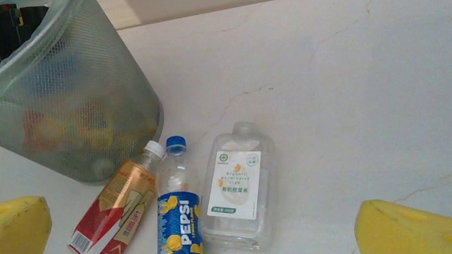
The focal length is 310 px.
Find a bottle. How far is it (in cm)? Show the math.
Location: (179, 237)
Edge pixels: (158, 213), (199, 213)
Apparent span = 199 − 158 = 41 px
Actual span ≈ 5.3 cm
Depth = focal length × actual span ÷ apparent span = 310 × 5.3 ÷ 41 = 40.1 cm
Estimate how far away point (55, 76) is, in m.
0.35
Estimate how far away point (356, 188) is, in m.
0.38
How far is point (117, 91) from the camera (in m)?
0.43
